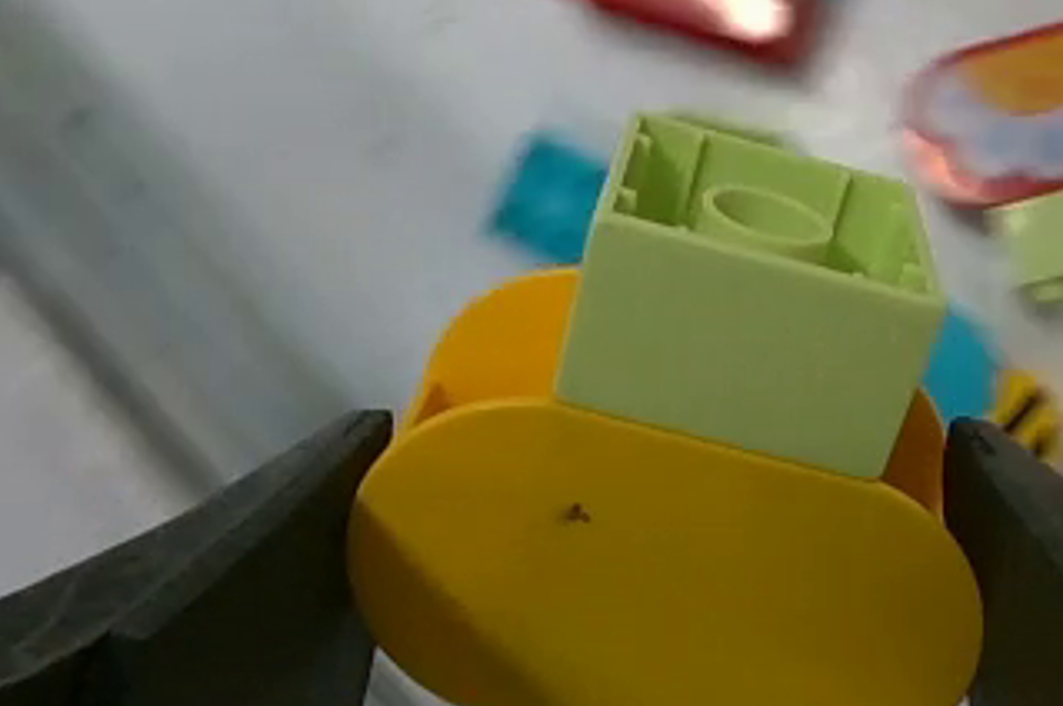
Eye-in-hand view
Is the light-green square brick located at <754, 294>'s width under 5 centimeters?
Yes.
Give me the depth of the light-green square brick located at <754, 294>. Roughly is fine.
11 centimeters.
